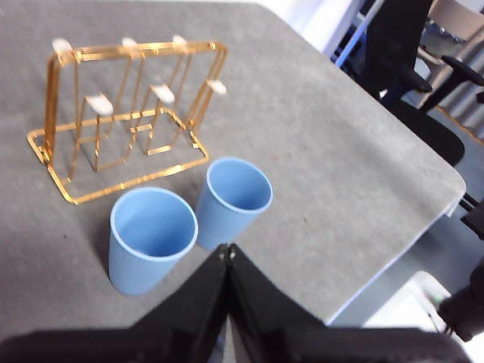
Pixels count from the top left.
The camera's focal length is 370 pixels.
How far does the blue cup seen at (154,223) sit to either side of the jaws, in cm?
8.1 centimetres left, roughly.
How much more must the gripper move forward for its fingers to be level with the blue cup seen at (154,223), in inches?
The blue cup seen at (154,223) is 10.0 inches ahead.
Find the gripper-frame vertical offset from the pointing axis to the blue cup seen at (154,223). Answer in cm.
The gripper's vertical error to the blue cup seen at (154,223), expressed in its own frame, is 11.7 centimetres down.
